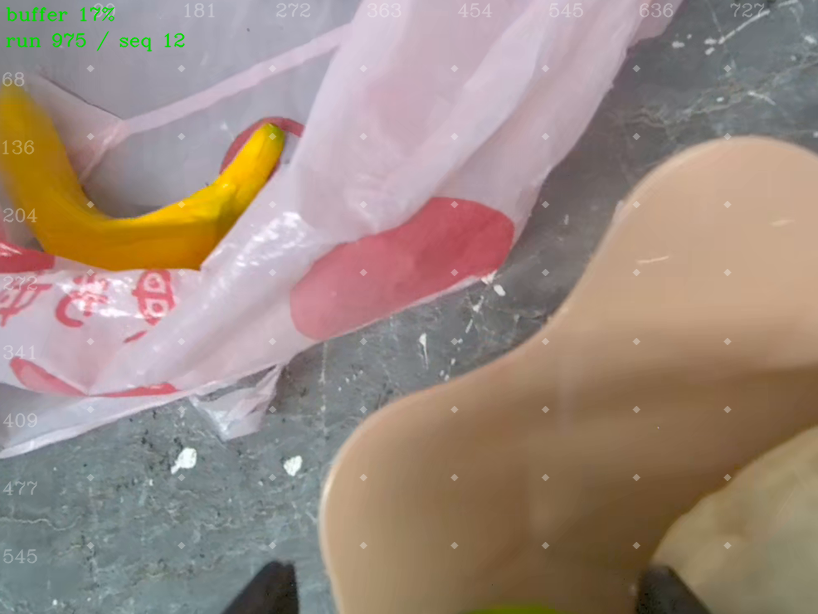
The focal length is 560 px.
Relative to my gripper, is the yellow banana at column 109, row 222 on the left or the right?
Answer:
From what I can see, left.
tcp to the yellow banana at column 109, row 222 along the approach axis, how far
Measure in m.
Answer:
Around 0.17 m to go.
